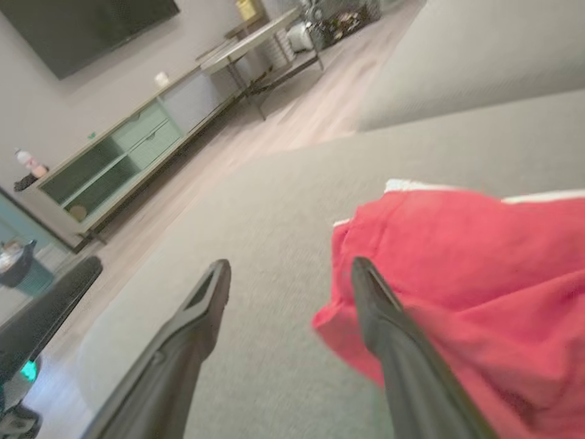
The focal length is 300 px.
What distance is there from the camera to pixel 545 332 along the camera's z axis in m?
0.11

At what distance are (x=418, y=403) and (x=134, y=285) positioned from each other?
48.5 centimetres

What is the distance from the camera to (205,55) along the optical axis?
8.405 ft

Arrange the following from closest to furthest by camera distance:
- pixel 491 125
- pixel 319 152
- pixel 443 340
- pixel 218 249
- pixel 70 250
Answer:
pixel 443 340, pixel 491 125, pixel 218 249, pixel 319 152, pixel 70 250

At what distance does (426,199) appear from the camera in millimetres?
188

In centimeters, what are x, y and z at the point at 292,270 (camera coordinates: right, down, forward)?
(0.0, 4.9, 28.4)

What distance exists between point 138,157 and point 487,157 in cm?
220.0

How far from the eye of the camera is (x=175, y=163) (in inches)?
100.28

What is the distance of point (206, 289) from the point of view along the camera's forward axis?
95mm

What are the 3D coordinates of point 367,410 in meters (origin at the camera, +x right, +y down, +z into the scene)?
(0.045, 0.114, 0.170)

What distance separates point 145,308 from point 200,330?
0.36 m

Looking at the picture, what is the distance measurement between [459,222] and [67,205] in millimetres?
2207

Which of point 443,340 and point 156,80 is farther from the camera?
point 156,80

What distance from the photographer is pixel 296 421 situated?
18.7cm

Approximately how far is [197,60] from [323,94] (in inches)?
55.91

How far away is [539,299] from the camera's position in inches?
4.67

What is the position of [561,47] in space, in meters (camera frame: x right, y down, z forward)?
(0.369, -0.237, 0.418)

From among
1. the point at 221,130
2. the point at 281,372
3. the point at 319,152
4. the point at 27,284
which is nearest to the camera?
the point at 281,372

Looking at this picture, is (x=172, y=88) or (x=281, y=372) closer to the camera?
(x=281, y=372)

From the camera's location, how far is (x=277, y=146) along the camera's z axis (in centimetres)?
166.2

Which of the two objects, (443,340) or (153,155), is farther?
(153,155)

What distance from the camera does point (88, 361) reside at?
383mm

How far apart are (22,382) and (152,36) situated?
289.0cm
